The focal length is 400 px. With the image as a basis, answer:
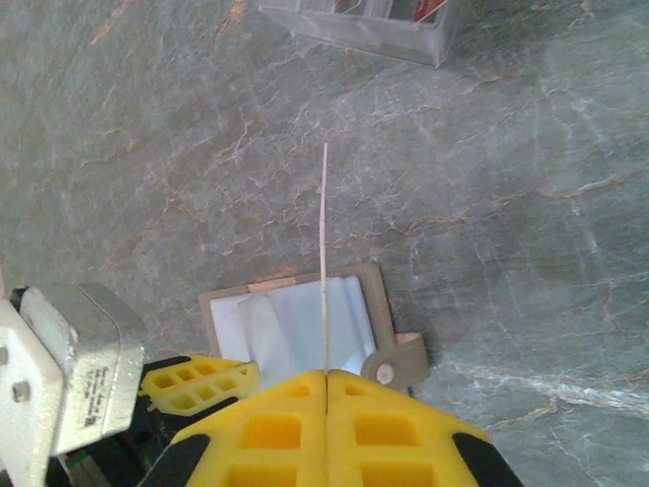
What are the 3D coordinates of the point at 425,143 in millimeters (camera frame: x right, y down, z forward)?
(47, -47, 192)

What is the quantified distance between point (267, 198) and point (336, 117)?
7.1 cm

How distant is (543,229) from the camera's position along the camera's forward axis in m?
0.168

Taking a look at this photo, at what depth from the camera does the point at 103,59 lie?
343 mm

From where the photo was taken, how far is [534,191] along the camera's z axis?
0.167 m

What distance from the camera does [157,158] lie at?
0.318 metres

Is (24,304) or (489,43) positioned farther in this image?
(489,43)

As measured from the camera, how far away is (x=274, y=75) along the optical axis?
9.37 inches

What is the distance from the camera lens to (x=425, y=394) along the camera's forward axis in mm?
211

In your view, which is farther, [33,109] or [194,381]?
[33,109]

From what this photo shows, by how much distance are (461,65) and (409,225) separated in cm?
7.8

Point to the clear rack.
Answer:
[351,30]

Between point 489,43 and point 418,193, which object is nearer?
point 489,43

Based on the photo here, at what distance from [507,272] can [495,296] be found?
13 mm

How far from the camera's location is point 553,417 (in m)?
0.176

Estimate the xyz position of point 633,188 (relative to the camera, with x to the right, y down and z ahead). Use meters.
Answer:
(0.115, -0.020, 0.148)

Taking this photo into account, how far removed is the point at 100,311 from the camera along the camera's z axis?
0.126 metres

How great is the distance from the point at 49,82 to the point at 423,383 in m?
0.463
